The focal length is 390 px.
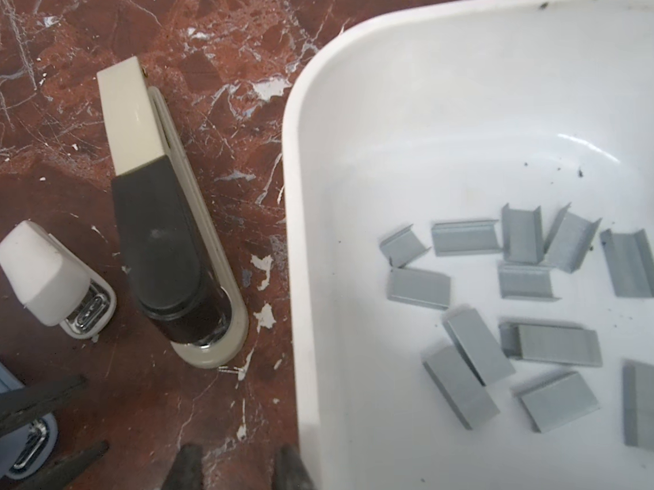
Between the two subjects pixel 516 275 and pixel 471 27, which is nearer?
pixel 471 27

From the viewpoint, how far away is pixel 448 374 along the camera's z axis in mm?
171

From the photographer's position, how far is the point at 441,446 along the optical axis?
16.6 cm

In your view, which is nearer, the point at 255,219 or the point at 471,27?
the point at 471,27

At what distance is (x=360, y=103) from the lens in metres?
0.174

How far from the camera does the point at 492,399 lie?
6.73 inches

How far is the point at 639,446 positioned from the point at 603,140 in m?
0.118

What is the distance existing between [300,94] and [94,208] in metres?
0.131

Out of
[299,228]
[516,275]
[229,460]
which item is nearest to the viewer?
[299,228]

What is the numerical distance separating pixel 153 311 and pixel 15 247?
8.7 cm

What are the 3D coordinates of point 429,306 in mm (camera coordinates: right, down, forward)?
(41, 25, 184)

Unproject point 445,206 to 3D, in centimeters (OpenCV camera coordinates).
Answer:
(5.2, -1.7, 20.0)

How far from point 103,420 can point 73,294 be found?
0.183 feet

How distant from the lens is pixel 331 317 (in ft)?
0.573

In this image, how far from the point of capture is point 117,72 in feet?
0.590

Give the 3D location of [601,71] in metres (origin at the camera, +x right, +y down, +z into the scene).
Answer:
(0.105, -0.065, 0.187)

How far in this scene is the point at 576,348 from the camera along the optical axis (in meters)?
0.175

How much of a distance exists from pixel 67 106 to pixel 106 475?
19.7 cm

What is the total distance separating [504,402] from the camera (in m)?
0.171

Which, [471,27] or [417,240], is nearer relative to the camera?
[471,27]

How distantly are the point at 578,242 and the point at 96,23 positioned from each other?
0.976ft

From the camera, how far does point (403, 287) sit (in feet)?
0.605

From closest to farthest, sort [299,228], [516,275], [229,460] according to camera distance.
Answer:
1. [299,228]
2. [229,460]
3. [516,275]
